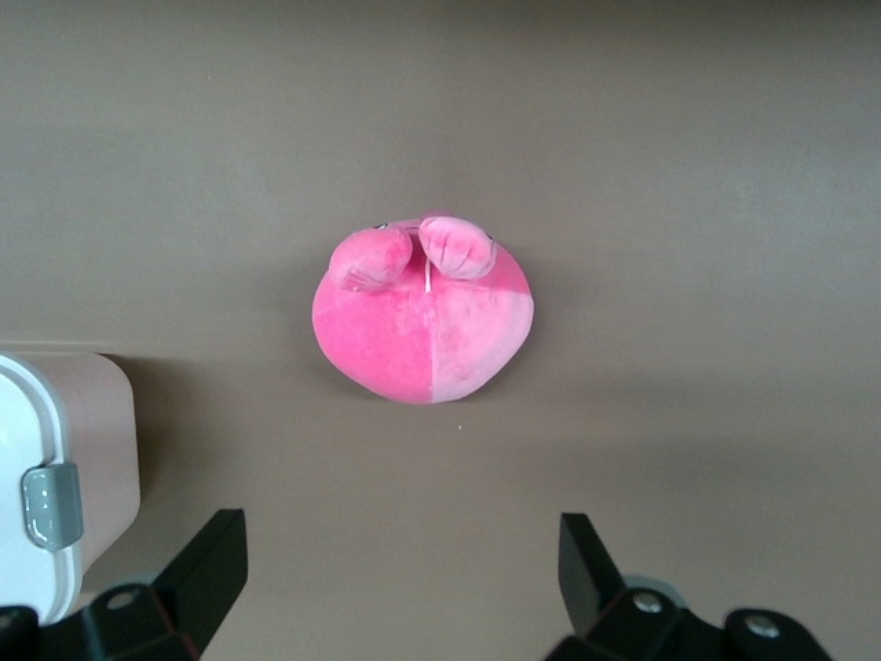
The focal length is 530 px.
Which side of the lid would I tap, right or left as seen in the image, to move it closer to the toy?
left
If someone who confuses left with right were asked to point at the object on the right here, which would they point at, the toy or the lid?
the lid
